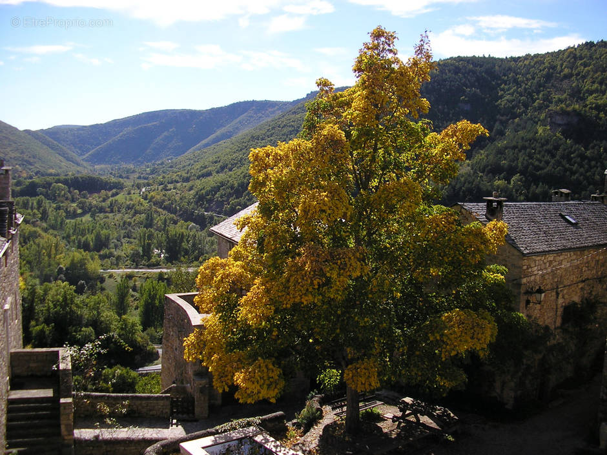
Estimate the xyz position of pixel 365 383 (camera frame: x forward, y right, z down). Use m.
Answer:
(8.89, 1.15, 2.90)

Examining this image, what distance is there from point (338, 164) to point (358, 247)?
1972 millimetres

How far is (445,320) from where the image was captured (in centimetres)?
915

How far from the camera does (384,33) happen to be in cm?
1016

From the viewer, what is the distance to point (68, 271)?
78438 millimetres

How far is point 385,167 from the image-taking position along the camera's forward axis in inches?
411

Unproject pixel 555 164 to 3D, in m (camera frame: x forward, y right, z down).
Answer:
(39.09, 20.69, -5.14)

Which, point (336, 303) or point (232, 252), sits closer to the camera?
point (336, 303)

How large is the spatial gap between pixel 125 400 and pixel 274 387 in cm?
658

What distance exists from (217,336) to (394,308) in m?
3.88

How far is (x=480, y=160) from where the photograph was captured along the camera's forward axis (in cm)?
4512

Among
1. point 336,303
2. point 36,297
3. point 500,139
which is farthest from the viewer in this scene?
point 500,139

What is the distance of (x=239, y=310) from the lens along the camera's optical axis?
10.0 m

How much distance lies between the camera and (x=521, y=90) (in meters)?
58.6

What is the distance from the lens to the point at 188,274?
46.1m

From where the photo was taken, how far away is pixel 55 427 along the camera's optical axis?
37.3 feet

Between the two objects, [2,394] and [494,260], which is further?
[494,260]

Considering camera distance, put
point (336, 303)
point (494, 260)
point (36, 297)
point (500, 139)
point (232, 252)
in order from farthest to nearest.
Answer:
point (500, 139) → point (36, 297) → point (494, 260) → point (232, 252) → point (336, 303)

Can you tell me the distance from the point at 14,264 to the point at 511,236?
1474cm

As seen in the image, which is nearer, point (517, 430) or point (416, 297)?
point (416, 297)

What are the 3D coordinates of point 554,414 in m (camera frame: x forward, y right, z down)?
(13.45, 7.08, 5.27)

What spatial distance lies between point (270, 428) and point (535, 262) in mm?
8627

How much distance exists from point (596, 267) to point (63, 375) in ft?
55.1
